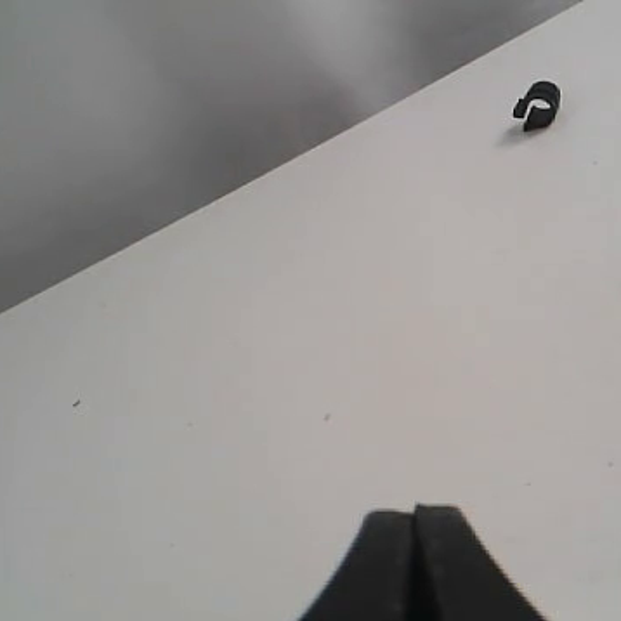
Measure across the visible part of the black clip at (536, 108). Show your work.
True span: about 2.9 cm
Endpoints: (522, 123), (557, 88)
Span in pixels = sqrt((557 - 522)^2 + (123 - 88)^2) = 49 px
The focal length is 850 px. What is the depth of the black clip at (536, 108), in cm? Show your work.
Distance = focal length * true span / span in pixels = 850 * 2.9 / 49 = 50.3 cm
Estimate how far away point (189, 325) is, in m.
0.523
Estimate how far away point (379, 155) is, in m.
0.581
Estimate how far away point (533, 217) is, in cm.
45.5
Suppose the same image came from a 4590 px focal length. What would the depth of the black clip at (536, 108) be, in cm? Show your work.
Distance = focal length * true span / span in pixels = 4590 * 2.9 / 49 = 271.7 cm
